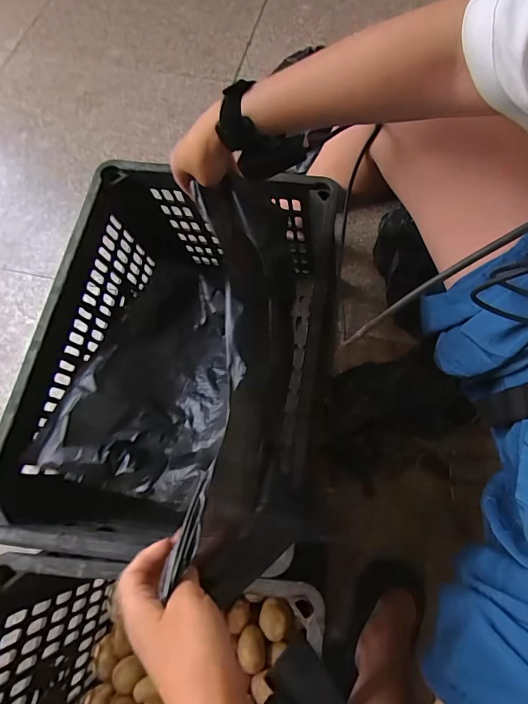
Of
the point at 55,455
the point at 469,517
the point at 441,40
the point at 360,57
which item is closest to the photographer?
the point at 441,40

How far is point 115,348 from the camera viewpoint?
0.570m

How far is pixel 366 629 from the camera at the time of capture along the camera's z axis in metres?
0.550

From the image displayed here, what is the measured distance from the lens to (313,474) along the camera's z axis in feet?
2.330

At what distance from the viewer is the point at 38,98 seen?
106.7 centimetres

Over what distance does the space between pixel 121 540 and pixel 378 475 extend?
15.93 inches

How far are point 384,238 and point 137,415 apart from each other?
50.9cm

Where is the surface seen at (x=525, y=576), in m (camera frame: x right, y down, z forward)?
(0.219, 0.184, 0.321)

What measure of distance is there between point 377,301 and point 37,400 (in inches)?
22.29

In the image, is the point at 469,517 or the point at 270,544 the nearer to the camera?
the point at 270,544

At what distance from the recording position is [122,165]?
0.602m

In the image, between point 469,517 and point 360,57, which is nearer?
point 360,57

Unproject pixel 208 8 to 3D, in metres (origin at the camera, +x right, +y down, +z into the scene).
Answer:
(-0.136, -0.927, 1.078)

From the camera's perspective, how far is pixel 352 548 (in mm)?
669

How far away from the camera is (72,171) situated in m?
0.990

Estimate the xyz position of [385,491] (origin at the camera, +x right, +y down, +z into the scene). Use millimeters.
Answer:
(213, 230, 680)

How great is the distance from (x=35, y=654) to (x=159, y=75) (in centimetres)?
114.5

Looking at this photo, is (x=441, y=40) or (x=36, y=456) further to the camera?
(x=36, y=456)

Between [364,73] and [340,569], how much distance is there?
66.9 centimetres

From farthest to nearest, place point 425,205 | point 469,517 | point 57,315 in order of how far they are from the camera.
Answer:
point 469,517 → point 57,315 → point 425,205

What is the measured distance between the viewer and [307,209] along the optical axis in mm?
602

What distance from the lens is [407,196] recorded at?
0.400 m

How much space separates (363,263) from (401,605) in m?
0.581
